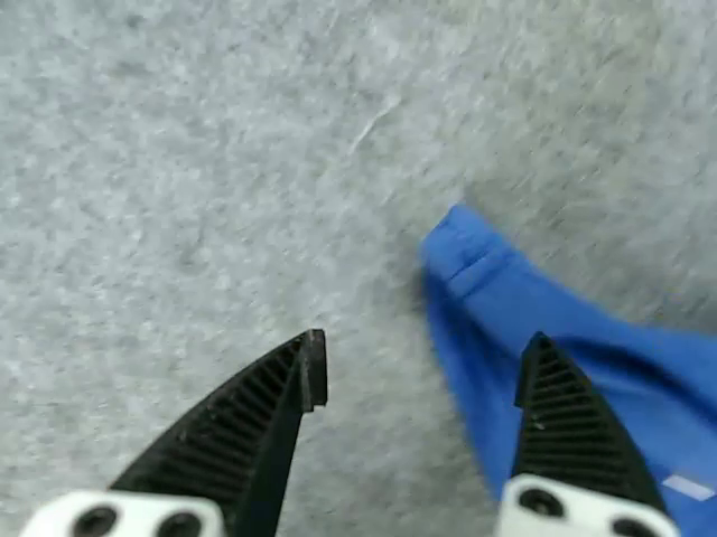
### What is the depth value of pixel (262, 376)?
11.2 cm.

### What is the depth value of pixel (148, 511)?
7.3 cm.

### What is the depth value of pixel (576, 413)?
9.4 cm.

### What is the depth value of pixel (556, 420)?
9.4 cm.

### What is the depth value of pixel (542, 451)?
8.7 cm.

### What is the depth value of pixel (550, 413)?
9.5 cm.

